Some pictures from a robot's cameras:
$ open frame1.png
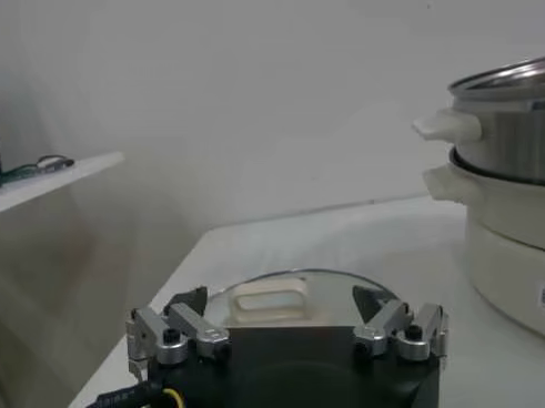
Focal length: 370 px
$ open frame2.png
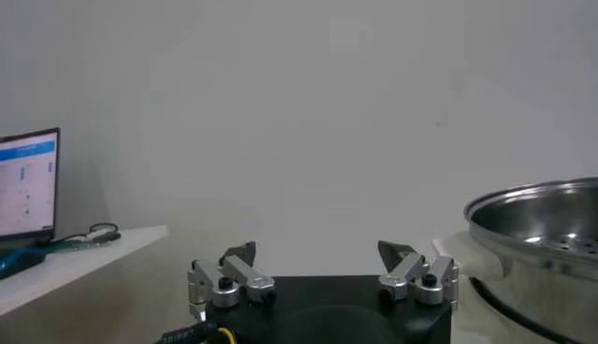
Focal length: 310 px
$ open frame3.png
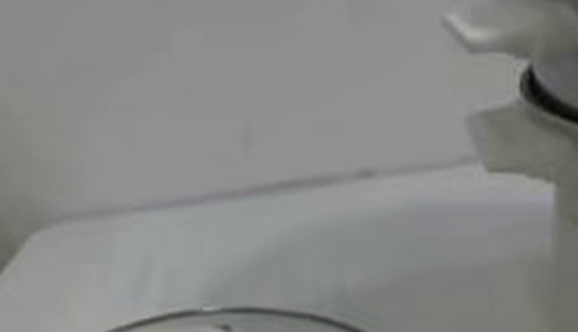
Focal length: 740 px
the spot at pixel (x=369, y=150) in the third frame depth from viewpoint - 748 millimetres
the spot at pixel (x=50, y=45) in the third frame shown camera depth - 706 millimetres
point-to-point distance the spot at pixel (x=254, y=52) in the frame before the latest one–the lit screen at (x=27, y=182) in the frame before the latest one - 576 millimetres
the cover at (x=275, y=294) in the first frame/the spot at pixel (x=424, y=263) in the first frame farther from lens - the spot at pixel (x=424, y=263) in the first frame
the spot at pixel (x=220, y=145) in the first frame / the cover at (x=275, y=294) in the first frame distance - 428 millimetres
